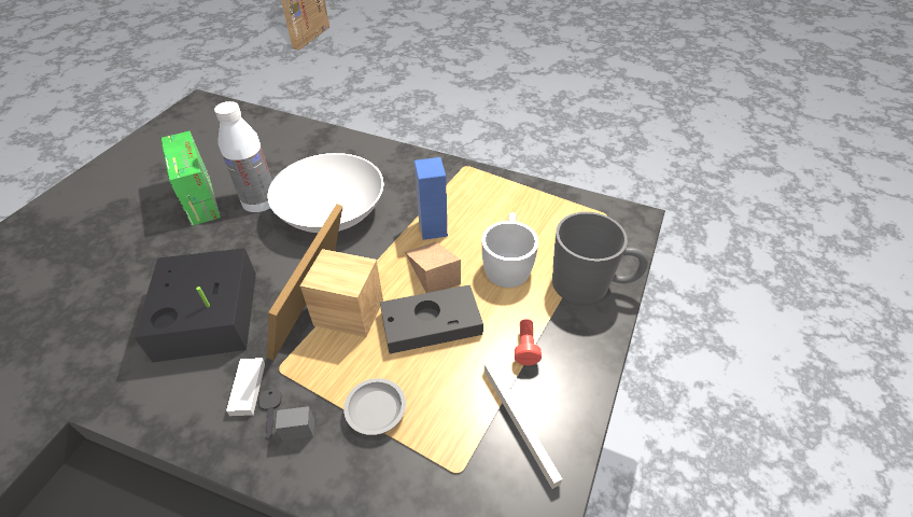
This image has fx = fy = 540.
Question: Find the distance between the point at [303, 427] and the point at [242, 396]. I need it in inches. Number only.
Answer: 3.4

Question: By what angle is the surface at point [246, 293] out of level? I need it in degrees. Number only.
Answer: 90

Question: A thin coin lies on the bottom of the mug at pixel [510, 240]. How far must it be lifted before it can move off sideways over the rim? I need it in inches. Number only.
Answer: 2.0

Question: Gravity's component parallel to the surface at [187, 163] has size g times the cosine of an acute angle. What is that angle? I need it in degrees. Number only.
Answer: 90

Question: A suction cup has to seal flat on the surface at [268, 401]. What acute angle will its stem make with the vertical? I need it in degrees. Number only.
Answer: 0

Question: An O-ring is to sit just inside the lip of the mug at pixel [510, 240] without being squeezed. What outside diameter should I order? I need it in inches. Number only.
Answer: 2.4

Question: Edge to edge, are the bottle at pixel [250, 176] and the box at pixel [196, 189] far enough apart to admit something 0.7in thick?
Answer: yes

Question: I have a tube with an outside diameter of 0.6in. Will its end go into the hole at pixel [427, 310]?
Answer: yes

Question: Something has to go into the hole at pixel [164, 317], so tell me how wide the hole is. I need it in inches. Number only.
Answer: 1.2

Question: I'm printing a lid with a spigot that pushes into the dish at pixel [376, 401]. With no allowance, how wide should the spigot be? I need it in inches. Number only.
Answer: 2.2

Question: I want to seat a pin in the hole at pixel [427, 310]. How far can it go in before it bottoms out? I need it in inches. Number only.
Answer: 0.6

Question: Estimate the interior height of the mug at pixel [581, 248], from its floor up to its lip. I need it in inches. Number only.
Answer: 3.1

